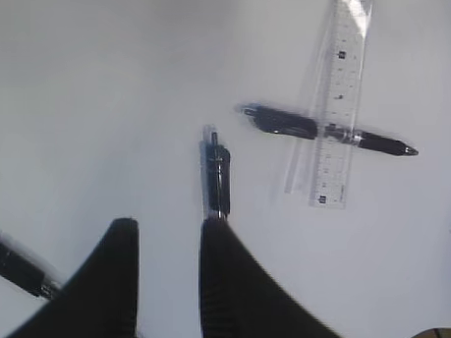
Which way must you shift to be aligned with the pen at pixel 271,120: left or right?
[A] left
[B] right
[B] right
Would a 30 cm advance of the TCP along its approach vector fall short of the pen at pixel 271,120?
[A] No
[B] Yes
[A] No
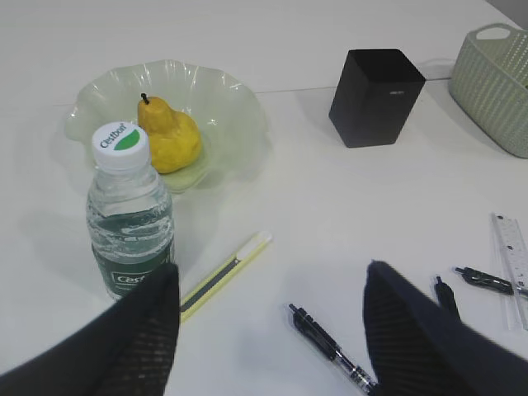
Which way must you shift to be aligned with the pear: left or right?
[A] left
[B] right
[A] left
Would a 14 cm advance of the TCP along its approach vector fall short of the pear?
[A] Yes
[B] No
[A] Yes
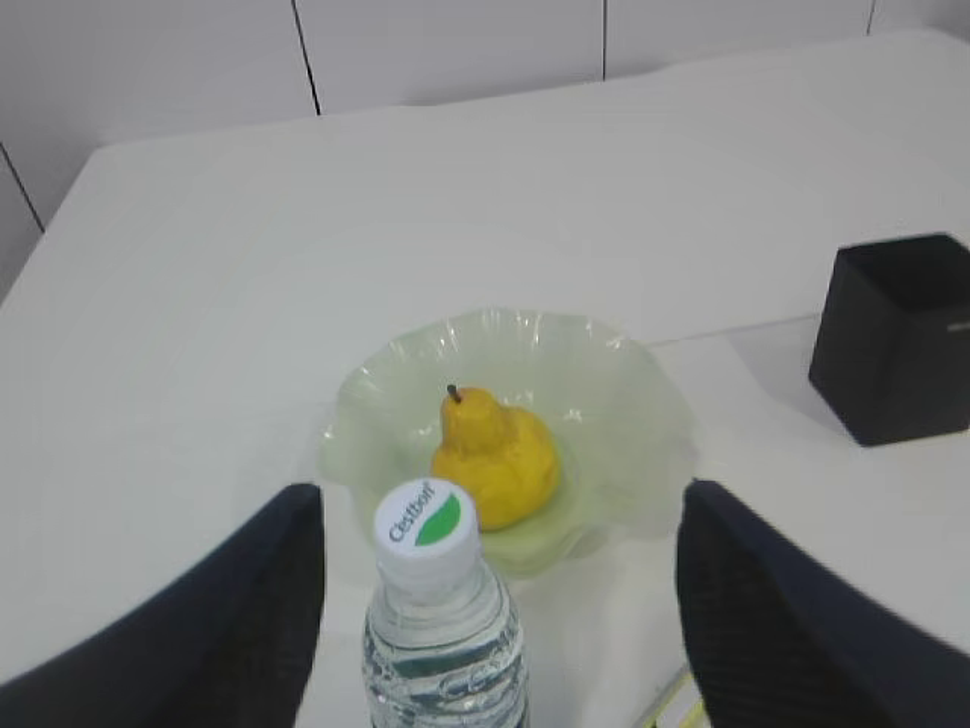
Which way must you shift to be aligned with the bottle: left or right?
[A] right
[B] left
[B] left
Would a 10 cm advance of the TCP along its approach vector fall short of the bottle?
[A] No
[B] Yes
[A] No
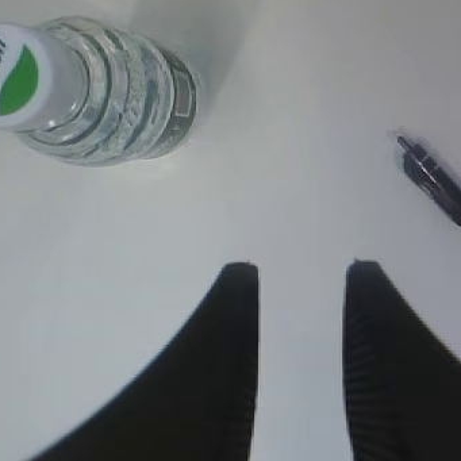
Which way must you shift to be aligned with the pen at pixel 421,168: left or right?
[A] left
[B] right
[B] right
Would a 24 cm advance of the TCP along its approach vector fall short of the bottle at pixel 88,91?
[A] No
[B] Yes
[A] No
